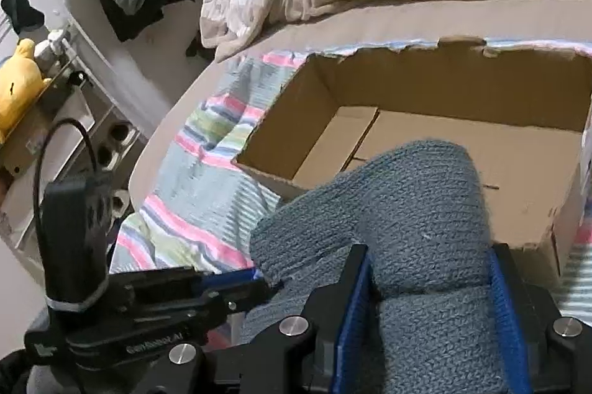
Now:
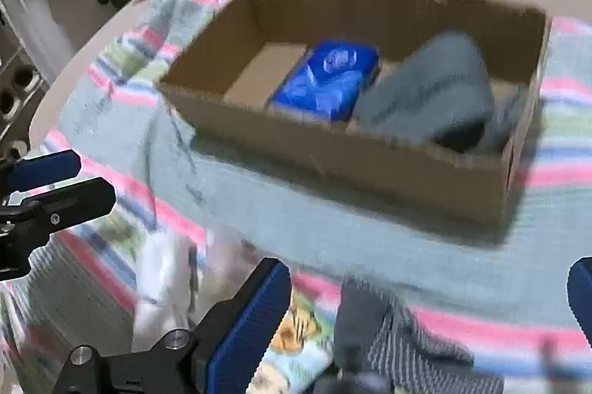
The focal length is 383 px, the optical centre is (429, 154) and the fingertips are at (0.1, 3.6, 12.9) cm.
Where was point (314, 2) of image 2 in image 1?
[375, 64]
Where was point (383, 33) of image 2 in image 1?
[445, 88]
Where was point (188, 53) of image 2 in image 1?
[262, 129]
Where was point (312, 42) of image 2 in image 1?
[380, 103]
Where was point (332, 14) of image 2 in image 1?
[394, 74]
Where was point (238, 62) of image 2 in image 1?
[314, 128]
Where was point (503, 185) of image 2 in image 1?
[551, 252]
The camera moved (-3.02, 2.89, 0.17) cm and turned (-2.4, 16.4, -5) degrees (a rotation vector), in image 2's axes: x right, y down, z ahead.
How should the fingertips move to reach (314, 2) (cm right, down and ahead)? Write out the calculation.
Same point in image 1: (375, 64)
Lens distortion: too large to triangulate
Estimated depth ≈ 27.4 cm
Right of the camera ≈ -9.0 cm
Down from the camera ≈ -11.9 cm
Offset = (right, down, depth) − fingertips = (-9.0, -11.9, 27.4) − (0.1, 3.6, 12.9) = (-9.1, -15.5, 14.5) cm
If I closed now, would that point be between the fingertips? no
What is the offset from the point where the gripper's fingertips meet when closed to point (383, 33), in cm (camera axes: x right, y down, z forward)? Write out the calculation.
Same point in image 1: (445, 88)
Lens distortion: small
Corrected for the turn = (445, 88) rotated by (2.4, -16.4, 5) degrees = (340, 66)
Shift in x = 340 − 383 = -43 px
Pixels from centre = 340 − 429 = -89 px
Depth = (focal length × move right − pixels from centre × move ahead) ÷ shift = (383 × (-3.02) − (-89) × 0.17) ÷ (-43) = (-1156.66 − (-15.13)) ÷ (-43) = -1141.53 ÷ (-43) = 26.5 cm
Right of the camera ≈ -3.3 cm
Down from the camera ≈ -8.7 cm
Offset = (right, down, depth) − fingertips = (-3.3, -8.7, 26.5) − (0.1, 3.6, 12.9) = (-3.4, -12.3, 13.6) cm
If I closed now, would that point be between the fingertips? no
